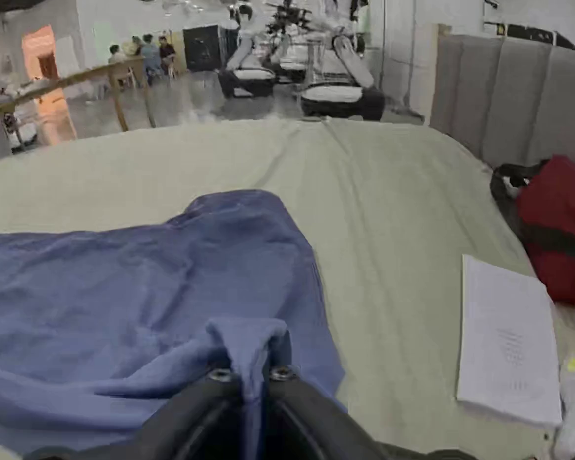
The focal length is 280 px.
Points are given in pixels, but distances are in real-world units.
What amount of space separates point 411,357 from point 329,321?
9.1 centimetres

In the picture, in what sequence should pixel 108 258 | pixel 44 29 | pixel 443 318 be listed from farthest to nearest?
pixel 44 29, pixel 108 258, pixel 443 318

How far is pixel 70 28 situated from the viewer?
158.94 inches

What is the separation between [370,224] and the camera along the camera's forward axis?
412 mm

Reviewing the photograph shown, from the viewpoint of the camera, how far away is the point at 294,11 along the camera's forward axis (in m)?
1.690

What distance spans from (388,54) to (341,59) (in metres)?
1.529

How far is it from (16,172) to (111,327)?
0.953 meters

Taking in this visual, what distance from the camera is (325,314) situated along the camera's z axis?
0.922 ft

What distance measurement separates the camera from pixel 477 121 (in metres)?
0.620

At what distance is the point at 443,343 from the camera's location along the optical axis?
0.821ft

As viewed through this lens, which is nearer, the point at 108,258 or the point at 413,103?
the point at 108,258

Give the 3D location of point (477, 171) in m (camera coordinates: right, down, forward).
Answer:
(0.460, -0.142, 0.578)

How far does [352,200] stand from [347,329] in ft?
0.831

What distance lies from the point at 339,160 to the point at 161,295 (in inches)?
18.33

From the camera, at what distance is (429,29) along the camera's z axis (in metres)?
2.121

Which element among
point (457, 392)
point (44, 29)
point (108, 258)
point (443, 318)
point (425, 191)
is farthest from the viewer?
point (44, 29)

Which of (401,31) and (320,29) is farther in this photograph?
(401,31)

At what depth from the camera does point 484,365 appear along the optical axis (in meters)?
0.223

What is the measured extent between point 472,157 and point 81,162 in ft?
3.588

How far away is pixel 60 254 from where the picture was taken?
1.080 ft

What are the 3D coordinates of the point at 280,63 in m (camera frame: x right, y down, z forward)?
(-0.052, -2.759, 4.153)

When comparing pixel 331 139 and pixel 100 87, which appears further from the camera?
pixel 100 87

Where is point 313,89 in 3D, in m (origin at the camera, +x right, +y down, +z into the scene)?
(0.238, -1.180, 2.190)
